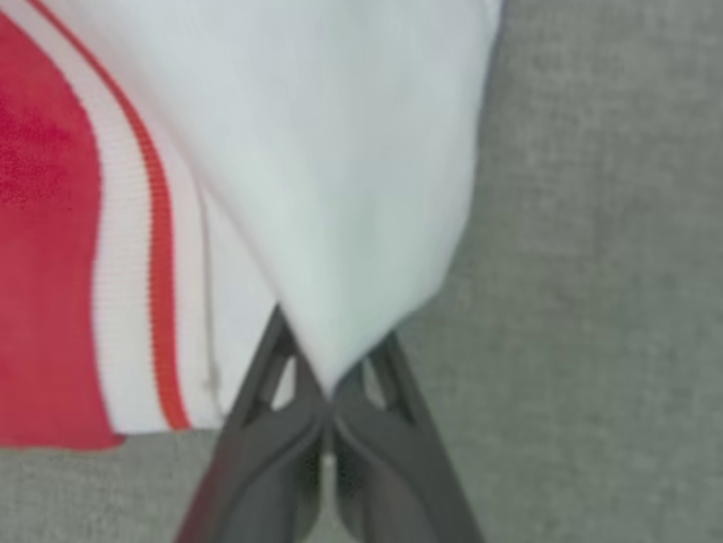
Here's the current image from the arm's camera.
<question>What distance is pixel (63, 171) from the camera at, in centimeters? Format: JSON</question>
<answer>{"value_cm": 12.5}</answer>
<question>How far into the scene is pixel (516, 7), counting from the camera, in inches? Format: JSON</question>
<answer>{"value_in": 5.0}</answer>
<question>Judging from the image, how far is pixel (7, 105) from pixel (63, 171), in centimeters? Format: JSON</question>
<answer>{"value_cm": 1.5}</answer>
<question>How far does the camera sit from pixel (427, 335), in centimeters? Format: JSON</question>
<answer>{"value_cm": 13.1}</answer>
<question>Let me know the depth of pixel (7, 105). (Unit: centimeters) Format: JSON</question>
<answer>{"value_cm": 12.4}</answer>
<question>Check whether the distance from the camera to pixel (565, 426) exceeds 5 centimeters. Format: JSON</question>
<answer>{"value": true}</answer>
